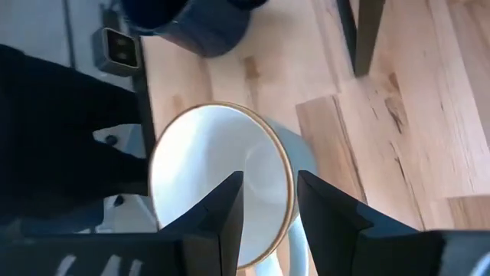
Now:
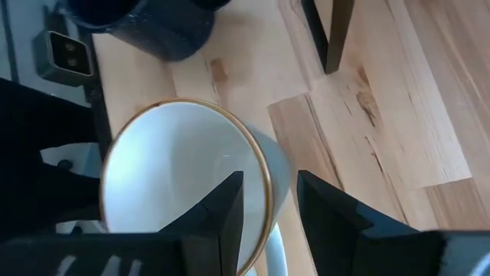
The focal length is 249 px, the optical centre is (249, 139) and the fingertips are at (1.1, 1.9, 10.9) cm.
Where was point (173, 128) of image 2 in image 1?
[209, 128]
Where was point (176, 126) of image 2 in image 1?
[212, 126]
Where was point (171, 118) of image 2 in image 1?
[208, 119]
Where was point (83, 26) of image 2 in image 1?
[134, 29]
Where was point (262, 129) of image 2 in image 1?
[289, 127]
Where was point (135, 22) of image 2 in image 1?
[178, 25]
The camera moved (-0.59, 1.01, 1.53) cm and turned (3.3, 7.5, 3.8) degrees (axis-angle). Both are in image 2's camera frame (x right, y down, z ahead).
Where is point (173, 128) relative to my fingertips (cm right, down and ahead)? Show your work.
Match in image 1: (209, 128)
Lens distortion: small
Without the rotation = (209, 128) rotated by (-3.3, -7.5, -3.8) degrees = (175, 146)
Shift in y = 146 - 128 = 18 px
Pixels from centre = 146 - 139 = 7 px
Depth = (focal length × move down - pixels from centre × move ahead) / shift = (249 × 1.01 - 7 × 1.53) / 18 = (251.49 - 10.71) / 18 = 240.78 / 18 = 13.4 cm
Right of the camera = (x - centre x) × depth / focal length = (173 - 249) × 13.4 / 249 = -4.1 cm
Down from the camera = (y - centre y) × depth / focal length = (128 - 139) × 13.4 / 249 = -0.6 cm
Offset = (right, down, depth) - fingertips = (-4.1, -0.6, 13.4) - (1.1, 1.9, 10.9) = (-5.2, -2.5, 2.5) cm
If I closed now, would that point be between the fingertips? no
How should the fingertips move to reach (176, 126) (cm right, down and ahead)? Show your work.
Match in image 1: (212, 126)
Lens distortion: small
Without the rotation = (212, 126) rotated by (-3.3, -7.5, -3.8) degrees = (178, 144)
Shift in y = 144 - 126 = 18 px
Pixels from centre = 144 - 139 = 5 px
Depth = (focal length × move down - pixels from centre × move ahead) / shift = (249 × 1.01 - 5 × 1.53) / 18 = (251.49 - 7.65) / 18 = 243.84 / 18 = 13.5 cm
Right of the camera = (x - centre x) × depth / focal length = (176 - 249) × 13.5 / 249 = -4.0 cm
Down from the camera = (y - centre y) × depth / focal length = (126 - 139) × 13.5 / 249 = -0.7 cm
Offset = (right, down, depth) - fingertips = (-4.0, -0.7, 13.5) - (1.1, 1.9, 10.9) = (-5.1, -2.6, 2.6) cm
If I closed now, would that point be between the fingertips? no
